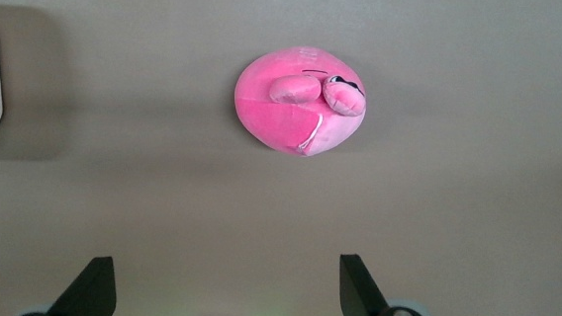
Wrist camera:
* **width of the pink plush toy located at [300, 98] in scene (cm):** 17.2
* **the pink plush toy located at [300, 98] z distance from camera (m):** 0.443
